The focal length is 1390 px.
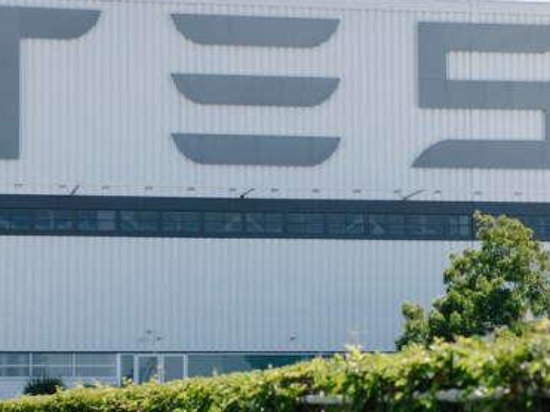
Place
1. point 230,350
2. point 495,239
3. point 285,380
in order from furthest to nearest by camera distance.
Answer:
point 230,350 → point 495,239 → point 285,380

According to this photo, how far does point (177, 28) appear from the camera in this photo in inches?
1996

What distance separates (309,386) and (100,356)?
4213 centimetres

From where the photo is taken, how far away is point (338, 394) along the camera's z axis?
6730 mm

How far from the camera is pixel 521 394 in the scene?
4652mm

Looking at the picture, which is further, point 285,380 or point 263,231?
point 263,231

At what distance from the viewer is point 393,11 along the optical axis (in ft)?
168

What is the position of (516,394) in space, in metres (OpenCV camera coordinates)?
(0.83, 0.65, 4.68)

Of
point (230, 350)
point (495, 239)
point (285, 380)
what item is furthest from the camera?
point (230, 350)

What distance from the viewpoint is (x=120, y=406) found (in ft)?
42.7

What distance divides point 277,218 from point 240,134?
3282 millimetres

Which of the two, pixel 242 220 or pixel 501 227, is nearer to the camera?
pixel 501 227

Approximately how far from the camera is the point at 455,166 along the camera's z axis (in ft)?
165

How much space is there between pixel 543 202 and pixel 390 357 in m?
44.7

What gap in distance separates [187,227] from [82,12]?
8.60m

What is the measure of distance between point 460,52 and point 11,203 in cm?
1704

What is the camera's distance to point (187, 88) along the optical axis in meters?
50.2

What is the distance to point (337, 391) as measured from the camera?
22.2 feet

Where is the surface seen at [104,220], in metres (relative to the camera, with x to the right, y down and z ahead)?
(-6.01, 0.51, 49.62)

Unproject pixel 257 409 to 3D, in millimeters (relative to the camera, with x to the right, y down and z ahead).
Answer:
(-108, 1225, 8307)

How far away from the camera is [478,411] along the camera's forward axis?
5.06m

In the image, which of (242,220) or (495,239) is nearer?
(495,239)

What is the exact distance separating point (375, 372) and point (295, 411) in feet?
5.36
